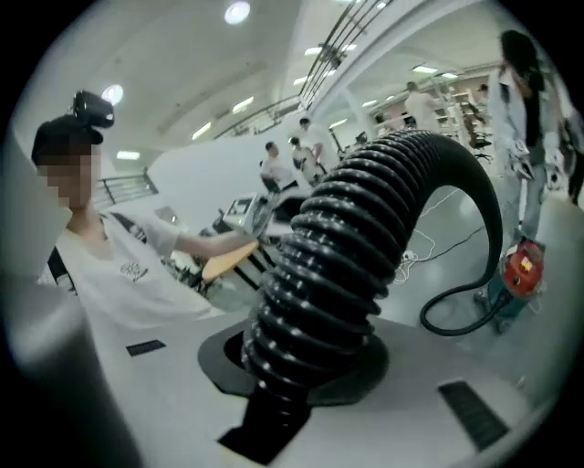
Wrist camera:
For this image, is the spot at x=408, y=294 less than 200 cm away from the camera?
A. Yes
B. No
A
